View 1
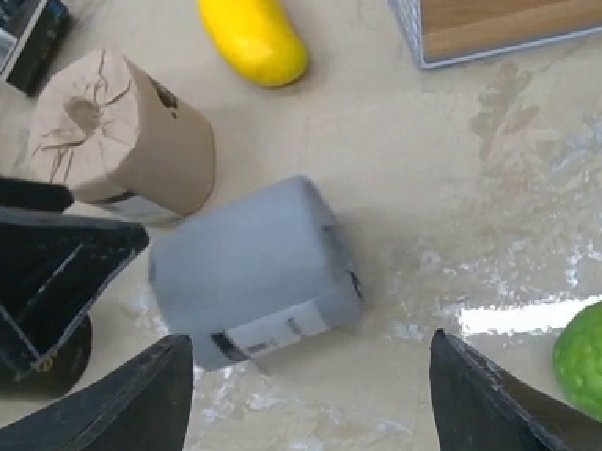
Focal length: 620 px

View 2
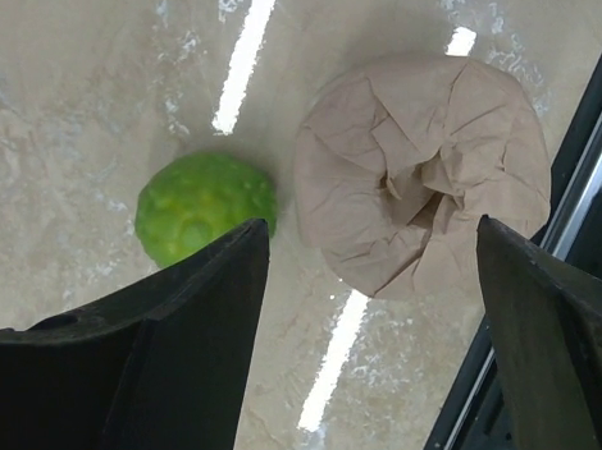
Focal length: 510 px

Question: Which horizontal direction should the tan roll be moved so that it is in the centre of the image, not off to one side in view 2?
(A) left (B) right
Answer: (A) left

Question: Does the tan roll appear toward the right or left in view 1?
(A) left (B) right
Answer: (A) left

